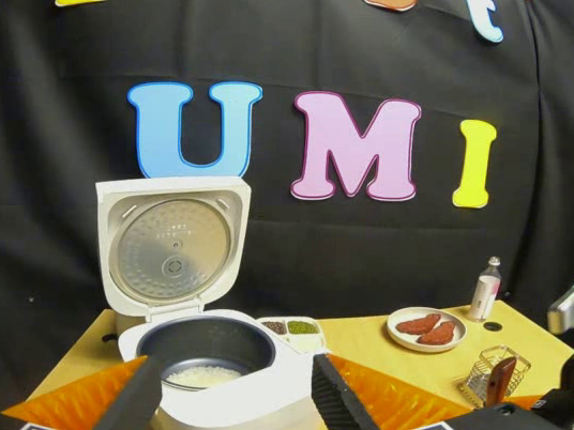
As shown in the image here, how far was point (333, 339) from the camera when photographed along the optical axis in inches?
30.02

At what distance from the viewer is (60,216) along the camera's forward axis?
74.0 centimetres

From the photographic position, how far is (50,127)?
27.24 inches

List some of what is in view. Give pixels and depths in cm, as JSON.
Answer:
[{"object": "holder", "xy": [486, 366], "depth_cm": 49.4}, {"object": "white rice cooker", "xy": [229, 415], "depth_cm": 29.6}]

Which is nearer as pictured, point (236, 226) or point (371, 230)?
point (236, 226)

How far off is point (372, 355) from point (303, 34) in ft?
2.942

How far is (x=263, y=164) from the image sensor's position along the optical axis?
824 mm

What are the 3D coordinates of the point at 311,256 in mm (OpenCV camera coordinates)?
(65, 122, 889)

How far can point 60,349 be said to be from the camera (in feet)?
2.587

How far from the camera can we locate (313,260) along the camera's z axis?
0.892m

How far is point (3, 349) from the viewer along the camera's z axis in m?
0.691

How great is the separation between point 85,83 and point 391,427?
36.56 inches

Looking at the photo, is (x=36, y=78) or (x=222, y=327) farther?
(x=36, y=78)

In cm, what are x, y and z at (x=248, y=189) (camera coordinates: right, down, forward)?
(-6.1, -4.6, 54.8)

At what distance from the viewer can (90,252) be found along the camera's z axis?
77.5 centimetres

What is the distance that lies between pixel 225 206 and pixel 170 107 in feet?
1.309

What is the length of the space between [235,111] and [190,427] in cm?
73.6

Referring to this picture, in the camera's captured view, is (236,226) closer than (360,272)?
Yes
